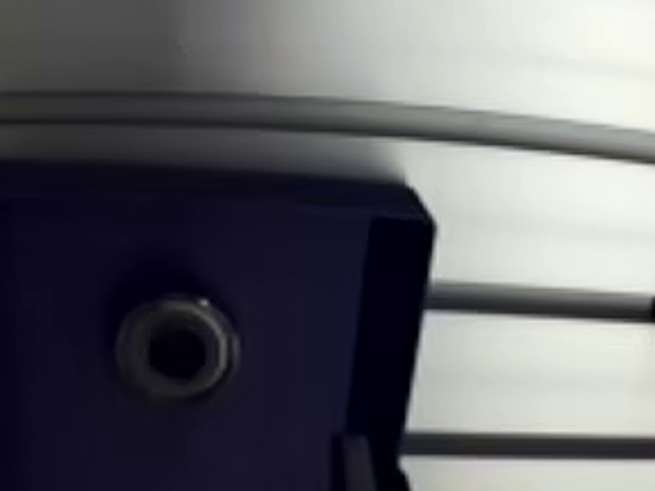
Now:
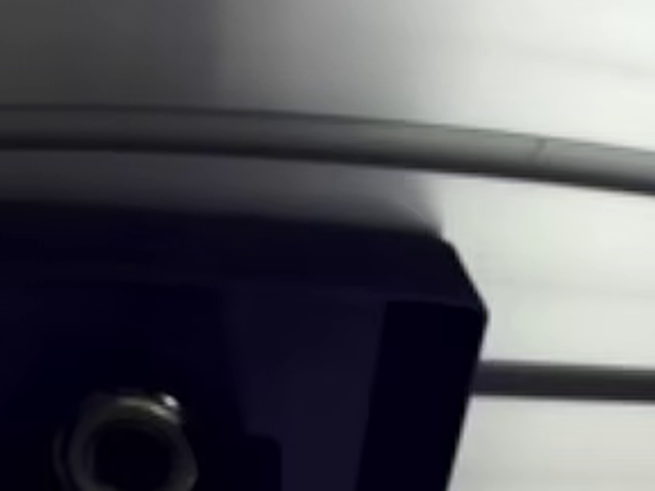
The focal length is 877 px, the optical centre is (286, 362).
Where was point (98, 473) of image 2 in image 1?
[150, 364]
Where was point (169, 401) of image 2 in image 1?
[205, 304]
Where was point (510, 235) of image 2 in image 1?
[460, 185]
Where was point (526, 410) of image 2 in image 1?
[482, 324]
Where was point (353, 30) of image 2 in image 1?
[343, 38]
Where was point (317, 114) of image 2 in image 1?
[318, 98]
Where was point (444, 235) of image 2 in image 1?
[409, 184]
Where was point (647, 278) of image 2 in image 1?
[567, 218]
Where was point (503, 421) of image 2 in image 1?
[465, 333]
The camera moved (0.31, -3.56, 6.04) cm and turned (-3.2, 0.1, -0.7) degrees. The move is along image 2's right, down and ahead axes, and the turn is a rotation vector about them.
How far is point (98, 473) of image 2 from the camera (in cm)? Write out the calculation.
Match in image 1: (150, 364)
Lens distortion: small
Corrected for the turn = (150, 364) rotated by (3.2, -0.1, 0.7) degrees = (149, 313)
Disparity in y = 313 - 473 = -160 px
Pixels from centre = 313 - 362 = -49 px
Depth = (focal length × move down - pixels from centre × move ahead) / disparity = (877 × (-3.56) - (-49) × 6.04) / (-160) = (-3122.12 - (-295.96)) / (-160) = -2826.16 / (-160) = 17.7 cm
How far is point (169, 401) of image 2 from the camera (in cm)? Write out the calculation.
Match in image 1: (205, 304)
Lens distortion: small
Corrected for the turn = (205, 304) rotated by (3.2, -0.1, 0.7) degrees = (204, 254)
Disparity in y = 254 - 401 = -147 px
Pixels from centre = 254 - 362 = -108 px
Depth = (focal length × move down - pixels from centre × move ahead) / disparity = (877 × (-3.56) - (-108) × 6.04) / (-147) = (-3122.12 - (-652.32)) / (-147) = -2469.8 / (-147) = 16.8 cm
